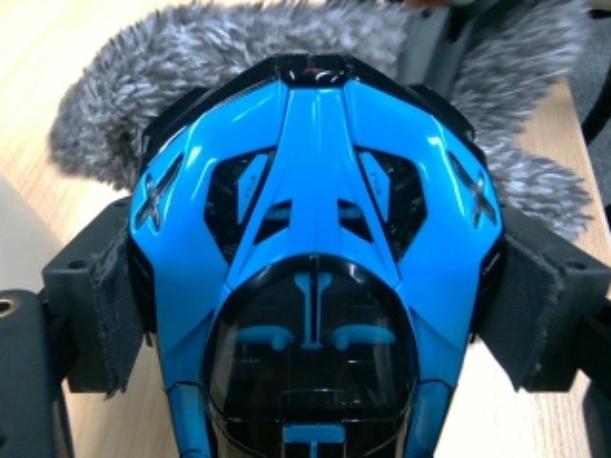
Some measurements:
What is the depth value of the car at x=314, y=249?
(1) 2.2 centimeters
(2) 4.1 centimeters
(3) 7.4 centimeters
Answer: 3
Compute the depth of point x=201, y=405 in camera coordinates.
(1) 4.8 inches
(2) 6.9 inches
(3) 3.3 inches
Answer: 3
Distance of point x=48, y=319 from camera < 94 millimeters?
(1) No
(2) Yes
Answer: 2
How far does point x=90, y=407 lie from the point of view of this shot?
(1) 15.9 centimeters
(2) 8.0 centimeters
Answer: 1
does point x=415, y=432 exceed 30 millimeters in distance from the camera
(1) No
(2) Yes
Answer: 2
